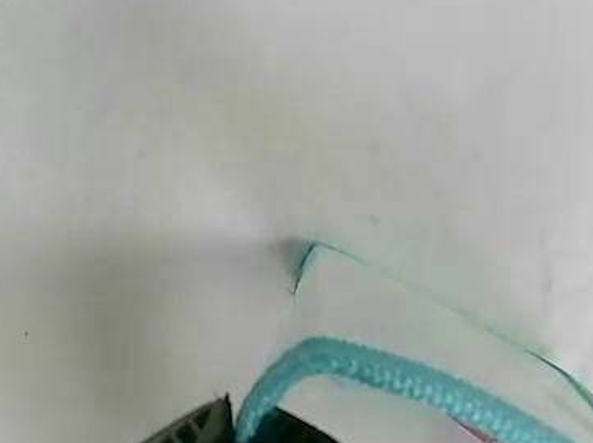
**Estimate how far pixel <33, 403> lies from pixel <64, 424> in the physical scene.**
15 mm

**Range to pixel <486, 65>?
A. 236 mm B. 165 mm C. 337 mm D. 115 mm**
C

**How far is pixel <33, 403> from me, looking through this camera?
A. 876 mm B. 504 mm C. 1523 mm D. 290 mm**
D

**Calculate the distance from pixel <30, 257> to pixel <532, 54>.
A. 138 mm B. 705 mm C. 409 mm D. 238 mm**
D

**Tell me the distance from the viewpoint to pixel <532, 54>.
A. 341 mm B. 39 mm C. 166 mm D. 80 mm**
A

**Pixel <315, 94> is how far from the camera?
A. 324 mm B. 574 mm**
A

**Give the depth of pixel <64, 424> relative to the camera.
A. 140 mm B. 289 mm C. 68 mm D. 597 mm**
B

